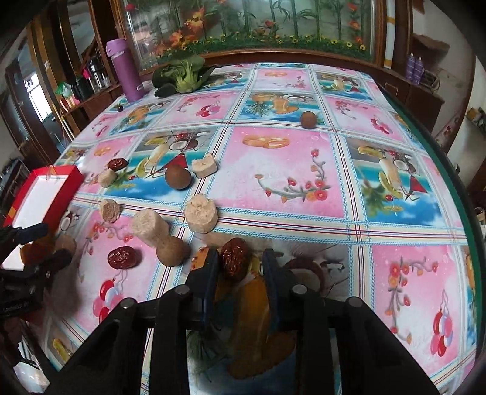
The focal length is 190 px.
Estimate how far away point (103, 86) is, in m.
1.087
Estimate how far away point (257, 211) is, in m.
0.153
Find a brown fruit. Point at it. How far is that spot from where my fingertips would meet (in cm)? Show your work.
Where the fingertips would meet: at (242, 257), depth ≈ 12.9 cm
Brown fruit: at (178, 177), depth ≈ 16.4 cm
Forward = object depth − fingertip depth = 16.4 − 12.9 = 3.5 cm
Right of the fingertips ≈ -5.9 cm
Down from the fingertips ≈ -6.2 cm
Straight-line distance = √(forward² + right² + down²) = √(3.5² + (-5.9)² + (-6.2)²) = 9.2 cm
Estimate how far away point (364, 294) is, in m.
0.100
